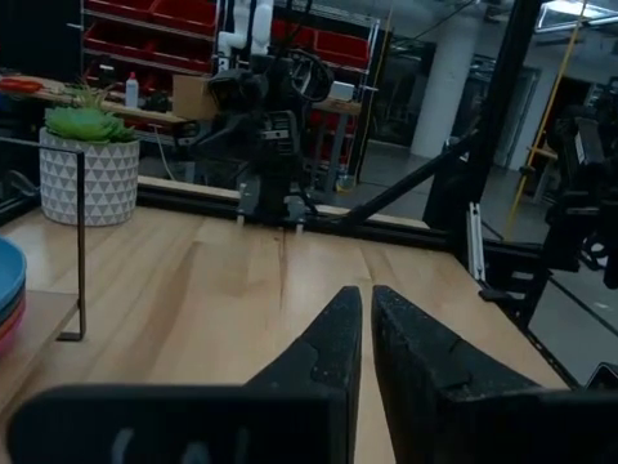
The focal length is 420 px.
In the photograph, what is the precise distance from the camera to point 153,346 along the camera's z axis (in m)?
0.409

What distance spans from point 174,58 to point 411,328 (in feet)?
12.572

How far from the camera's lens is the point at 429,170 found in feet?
2.554

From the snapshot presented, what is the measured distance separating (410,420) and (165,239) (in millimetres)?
619

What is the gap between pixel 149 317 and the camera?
1.479ft

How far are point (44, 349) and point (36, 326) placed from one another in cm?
2.4

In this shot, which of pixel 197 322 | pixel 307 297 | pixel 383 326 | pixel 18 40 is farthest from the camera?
pixel 18 40

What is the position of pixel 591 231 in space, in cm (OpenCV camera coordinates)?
(56.0, -0.1, 78.9)

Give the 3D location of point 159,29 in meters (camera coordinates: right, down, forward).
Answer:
(-1.248, -1.694, 3.555)

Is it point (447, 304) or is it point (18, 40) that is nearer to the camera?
point (447, 304)

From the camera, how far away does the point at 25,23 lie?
326.9cm

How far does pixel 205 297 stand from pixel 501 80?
61.4 centimetres

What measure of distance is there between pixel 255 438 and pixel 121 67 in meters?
4.027

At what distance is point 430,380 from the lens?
6.2 cm

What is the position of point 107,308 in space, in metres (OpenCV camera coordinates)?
(-0.213, 0.081, 0.453)

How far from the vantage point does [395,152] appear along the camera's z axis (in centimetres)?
533.3

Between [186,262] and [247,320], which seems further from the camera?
[186,262]

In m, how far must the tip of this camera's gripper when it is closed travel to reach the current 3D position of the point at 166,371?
0.325

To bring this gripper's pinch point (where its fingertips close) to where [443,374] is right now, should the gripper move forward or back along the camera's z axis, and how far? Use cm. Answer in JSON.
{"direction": "back", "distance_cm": 4.7}

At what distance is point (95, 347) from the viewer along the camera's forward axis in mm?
394

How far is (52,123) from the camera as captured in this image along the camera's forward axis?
59.8cm

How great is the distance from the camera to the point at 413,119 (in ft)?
16.960

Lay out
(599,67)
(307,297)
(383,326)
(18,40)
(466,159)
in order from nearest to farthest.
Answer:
1. (383,326)
2. (307,297)
3. (466,159)
4. (18,40)
5. (599,67)

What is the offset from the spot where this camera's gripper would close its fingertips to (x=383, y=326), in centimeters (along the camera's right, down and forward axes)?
(-0.1, 0.0, -1.8)

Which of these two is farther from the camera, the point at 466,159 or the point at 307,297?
the point at 466,159

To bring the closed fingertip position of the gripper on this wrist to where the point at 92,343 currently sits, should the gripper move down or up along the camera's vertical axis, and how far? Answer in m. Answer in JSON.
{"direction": "down", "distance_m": 0.083}

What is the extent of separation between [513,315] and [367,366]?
1.027ft
